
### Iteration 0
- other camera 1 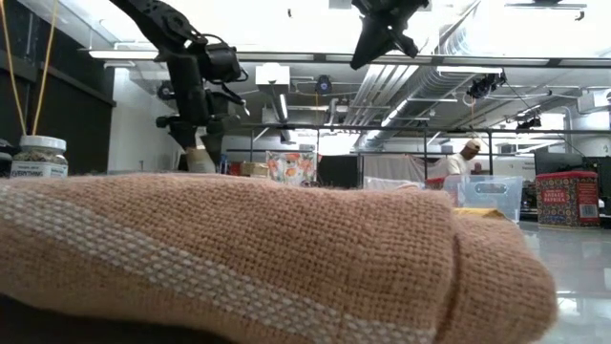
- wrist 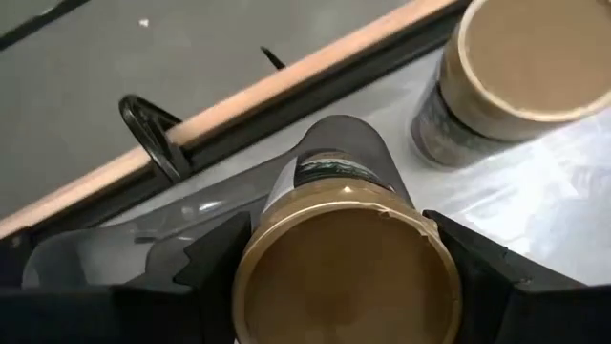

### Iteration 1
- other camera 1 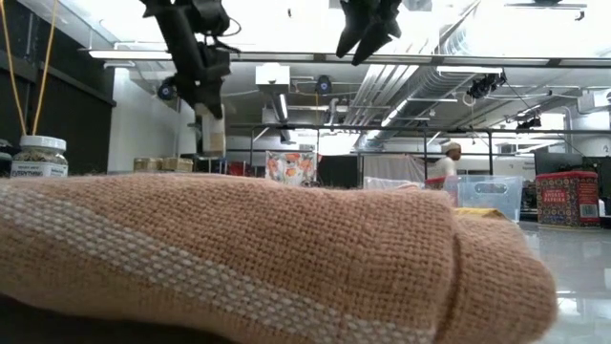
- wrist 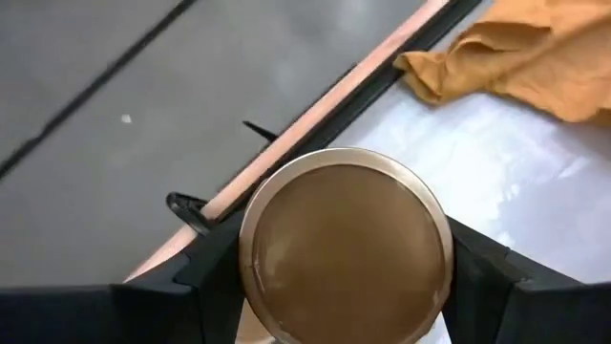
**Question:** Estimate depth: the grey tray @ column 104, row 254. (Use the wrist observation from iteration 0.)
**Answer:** 9.3 inches

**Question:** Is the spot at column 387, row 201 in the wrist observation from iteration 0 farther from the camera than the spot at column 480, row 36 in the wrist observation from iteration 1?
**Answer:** No

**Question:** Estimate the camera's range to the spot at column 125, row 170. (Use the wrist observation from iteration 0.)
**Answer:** 9.4 inches

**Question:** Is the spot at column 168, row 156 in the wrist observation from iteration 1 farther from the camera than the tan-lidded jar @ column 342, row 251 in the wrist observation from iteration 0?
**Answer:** Yes

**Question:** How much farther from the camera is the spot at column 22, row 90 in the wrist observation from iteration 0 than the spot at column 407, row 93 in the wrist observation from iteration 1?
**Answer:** 40.7 inches

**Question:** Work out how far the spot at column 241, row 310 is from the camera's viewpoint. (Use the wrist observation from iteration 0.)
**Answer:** 3.0 inches

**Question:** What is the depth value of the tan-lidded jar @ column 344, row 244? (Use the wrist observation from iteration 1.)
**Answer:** 3.3 inches

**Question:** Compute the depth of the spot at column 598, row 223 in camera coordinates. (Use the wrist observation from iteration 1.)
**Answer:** 10.6 inches

